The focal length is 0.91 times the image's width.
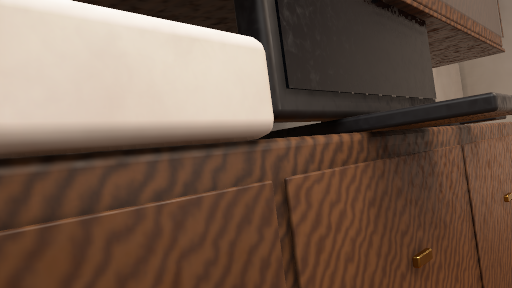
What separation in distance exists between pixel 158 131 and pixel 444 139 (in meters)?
1.212

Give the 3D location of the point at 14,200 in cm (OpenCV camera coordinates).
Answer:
(-23.6, 5.5, 45.9)

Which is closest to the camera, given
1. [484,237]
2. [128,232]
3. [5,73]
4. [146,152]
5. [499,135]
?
[5,73]

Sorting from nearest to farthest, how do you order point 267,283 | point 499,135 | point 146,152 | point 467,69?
1. point 146,152
2. point 267,283
3. point 499,135
4. point 467,69

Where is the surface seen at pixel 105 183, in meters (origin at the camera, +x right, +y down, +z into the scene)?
(-0.173, 0.045, 0.539)

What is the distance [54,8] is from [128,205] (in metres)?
0.233

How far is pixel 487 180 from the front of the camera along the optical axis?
1.861m

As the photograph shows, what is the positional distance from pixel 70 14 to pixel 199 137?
0.744 feet

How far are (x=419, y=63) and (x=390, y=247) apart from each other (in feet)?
2.395

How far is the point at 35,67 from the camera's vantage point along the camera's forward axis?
46.1cm

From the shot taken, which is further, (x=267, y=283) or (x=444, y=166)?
(x=444, y=166)

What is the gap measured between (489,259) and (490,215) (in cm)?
18.2

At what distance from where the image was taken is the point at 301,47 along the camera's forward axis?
3.237 ft

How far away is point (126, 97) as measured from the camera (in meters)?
0.540

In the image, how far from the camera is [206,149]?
0.678 meters

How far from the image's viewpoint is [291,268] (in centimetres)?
79.7

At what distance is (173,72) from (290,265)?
392mm

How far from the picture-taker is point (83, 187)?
51.7cm

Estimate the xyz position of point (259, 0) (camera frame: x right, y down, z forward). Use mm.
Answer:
(7, -282, 922)

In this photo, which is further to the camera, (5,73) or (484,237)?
(484,237)

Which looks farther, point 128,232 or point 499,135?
point 499,135

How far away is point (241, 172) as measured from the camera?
0.727 m

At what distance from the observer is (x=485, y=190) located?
71.57 inches
